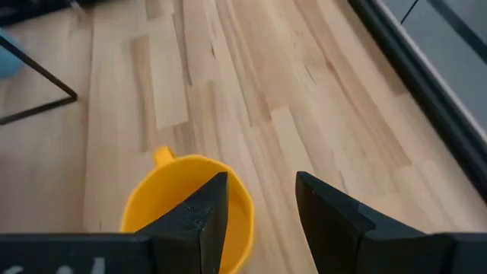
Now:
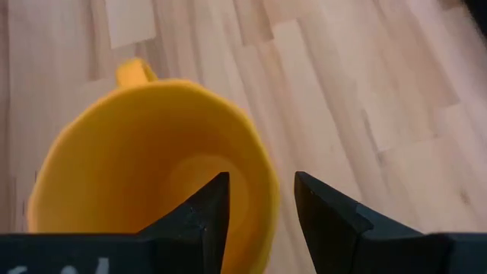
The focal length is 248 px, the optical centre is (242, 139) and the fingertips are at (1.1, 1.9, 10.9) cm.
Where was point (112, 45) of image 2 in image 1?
[157, 127]
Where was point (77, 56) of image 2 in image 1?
[133, 135]
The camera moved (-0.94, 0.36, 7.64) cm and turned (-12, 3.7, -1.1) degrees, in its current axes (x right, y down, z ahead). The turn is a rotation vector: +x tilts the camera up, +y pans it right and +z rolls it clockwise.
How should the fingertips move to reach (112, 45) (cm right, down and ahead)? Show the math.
In image 1: (157, 127)
Lens distortion: small
Corrected for the turn = (157, 127) rotated by (12, -3.7, 1.1) degrees = (136, 71)
Shift in y = 71 − 45 = 26 px
Pixels from centre = 71 − 139 = -68 px
Depth = (focal length × move down − pixels from centre × move ahead) ÷ shift = (248 × 0.36 − (-68) × 7.64) ÷ 26 = (89.28 − (-519.52)) ÷ 26 = 608.8 ÷ 26 = 23.4 cm
Right of the camera ≈ -12.4 cm
Down from the camera ≈ -9.0 cm
From the fingertips = (right, down, depth) − fingertips = (-12.4, -9.0, 23.4) − (1.1, 1.9, 10.9) = (-13.5, -10.9, 12.5) cm
Is that point where the fingertips would close? no
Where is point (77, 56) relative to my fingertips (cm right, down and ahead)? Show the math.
In image 1: (133, 135)
Lens distortion: small
Corrected for the turn = (133, 135) rotated by (12, -3.7, 1.1) degrees = (111, 79)
Shift in x = 111 − 77 = 34 px
Pixels from centre = 111 − 242 = -131 px
Depth = (focal length × move right − pixels from centre × move ahead) ÷ shift = (248 × (-0.94) − (-131) × 7.64) ÷ 34 = (-233.12 − (-1000.84)) ÷ 34 = 767.72 ÷ 34 = 22.6 cm
Right of the camera ≈ -15.2 cm
Down from the camera ≈ -7.6 cm
From the fingertips = (right, down, depth) − fingertips = (-15.2, -7.6, 22.6) − (1.1, 1.9, 10.9) = (-16.3, -9.5, 11.7) cm
Is that point where the fingertips would close? no
